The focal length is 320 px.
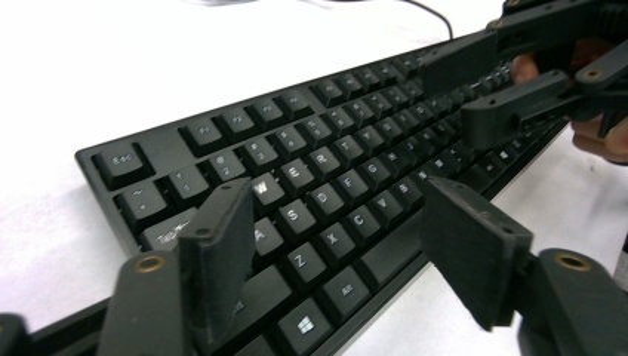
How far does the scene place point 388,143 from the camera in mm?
198

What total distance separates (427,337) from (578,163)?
0.247 m

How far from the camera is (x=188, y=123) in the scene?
0.158 m

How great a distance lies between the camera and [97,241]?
134mm

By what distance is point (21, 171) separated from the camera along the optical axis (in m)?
0.141

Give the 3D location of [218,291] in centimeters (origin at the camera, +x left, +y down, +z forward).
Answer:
(2.2, 2.6, 7.3)

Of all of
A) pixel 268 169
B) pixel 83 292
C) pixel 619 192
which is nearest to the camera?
pixel 83 292

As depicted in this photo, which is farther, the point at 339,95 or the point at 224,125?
the point at 339,95

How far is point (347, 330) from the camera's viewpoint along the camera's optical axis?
0.435ft

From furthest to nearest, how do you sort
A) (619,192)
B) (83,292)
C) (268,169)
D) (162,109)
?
(619,192) → (162,109) → (268,169) → (83,292)

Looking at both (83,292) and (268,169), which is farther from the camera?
(268,169)

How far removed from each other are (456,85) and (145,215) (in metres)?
0.172

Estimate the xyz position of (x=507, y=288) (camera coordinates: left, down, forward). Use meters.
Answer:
(-0.042, 0.024, 0.069)

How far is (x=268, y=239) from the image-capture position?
0.453 feet

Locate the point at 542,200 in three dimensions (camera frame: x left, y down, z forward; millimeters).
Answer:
(-176, 17, 245)

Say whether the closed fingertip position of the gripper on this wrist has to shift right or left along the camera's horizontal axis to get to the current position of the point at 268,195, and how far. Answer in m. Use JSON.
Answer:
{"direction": "left", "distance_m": 0.031}

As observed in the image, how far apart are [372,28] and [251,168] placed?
22.6 cm

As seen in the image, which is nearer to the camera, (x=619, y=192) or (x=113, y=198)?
(x=113, y=198)

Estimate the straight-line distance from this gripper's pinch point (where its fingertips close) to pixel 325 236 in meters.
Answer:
0.040

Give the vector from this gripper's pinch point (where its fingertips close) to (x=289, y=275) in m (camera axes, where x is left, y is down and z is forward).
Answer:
(0.020, 0.034, 0.023)

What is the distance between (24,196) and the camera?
135 mm

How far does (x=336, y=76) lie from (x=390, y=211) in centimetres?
10.3

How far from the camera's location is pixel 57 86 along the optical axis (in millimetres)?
169

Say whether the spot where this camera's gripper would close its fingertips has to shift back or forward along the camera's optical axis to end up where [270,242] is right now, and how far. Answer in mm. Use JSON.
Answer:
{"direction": "forward", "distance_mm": 24}

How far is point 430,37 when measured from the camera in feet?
1.109

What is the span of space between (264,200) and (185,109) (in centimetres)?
8.4
